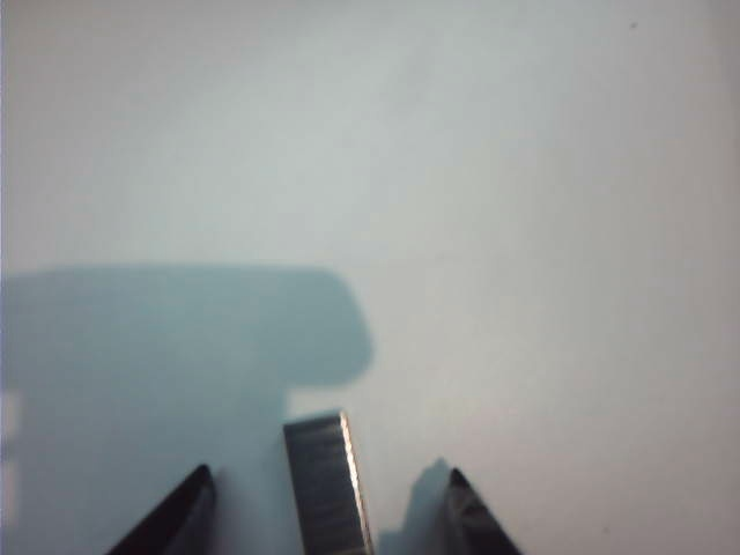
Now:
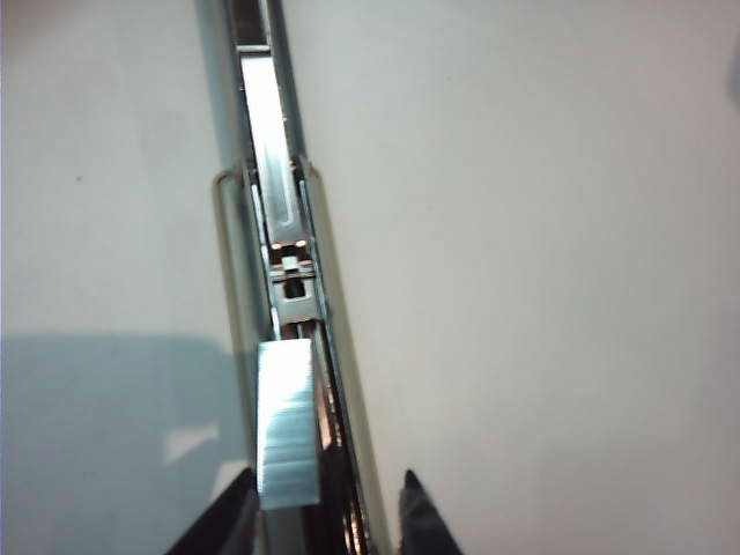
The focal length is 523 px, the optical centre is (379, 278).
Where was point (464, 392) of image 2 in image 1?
out of view
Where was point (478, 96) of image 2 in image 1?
out of view
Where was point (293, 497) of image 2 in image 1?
moved
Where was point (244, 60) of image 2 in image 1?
out of view
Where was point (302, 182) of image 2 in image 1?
out of view
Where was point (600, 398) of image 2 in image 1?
out of view
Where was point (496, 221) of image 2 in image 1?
out of view
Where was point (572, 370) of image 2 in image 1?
out of view
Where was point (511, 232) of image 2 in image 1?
out of view
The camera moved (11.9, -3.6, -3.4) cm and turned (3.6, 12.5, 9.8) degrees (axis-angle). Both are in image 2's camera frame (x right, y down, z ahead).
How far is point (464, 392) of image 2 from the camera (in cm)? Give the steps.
Match in image 1: out of view, so can't triangulate
Depth ~ 18.5 cm
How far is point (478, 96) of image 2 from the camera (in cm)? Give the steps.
Match in image 1: out of view, so can't triangulate
Depth ~ 21.8 cm
